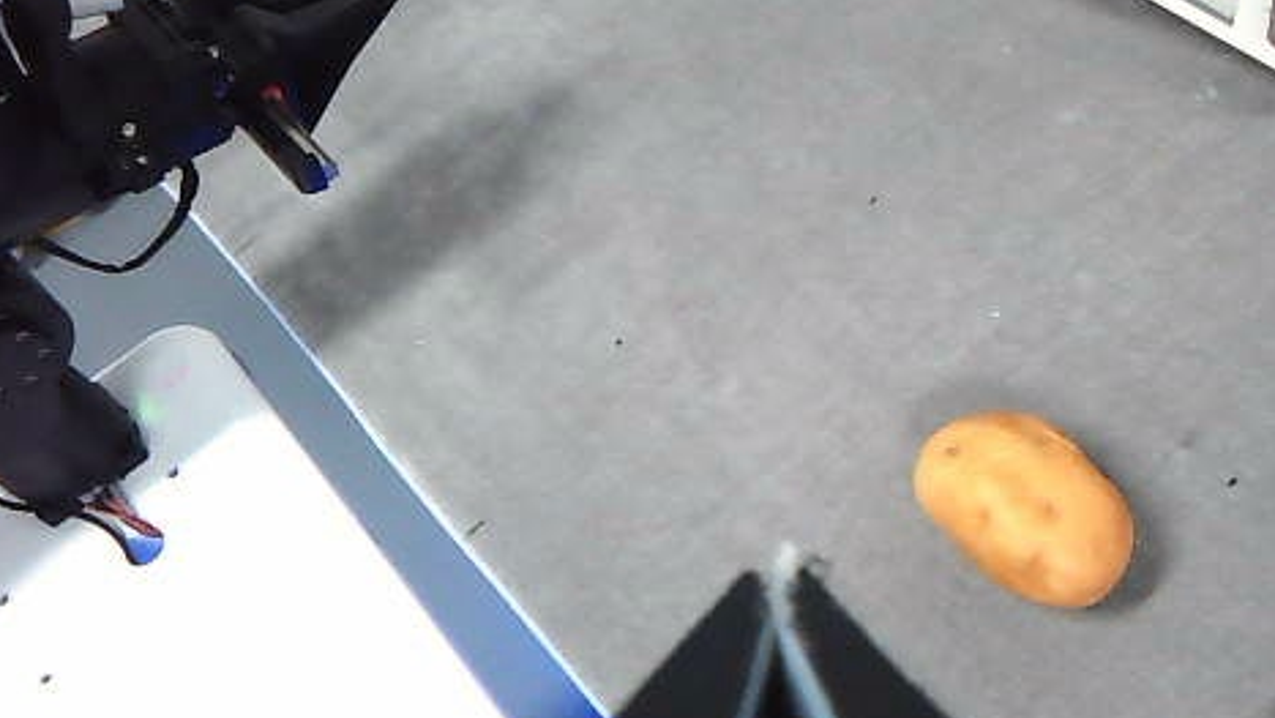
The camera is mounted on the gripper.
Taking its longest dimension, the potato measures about 8.7 cm.
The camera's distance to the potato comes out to 46.9 cm.
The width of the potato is 5.8 cm.
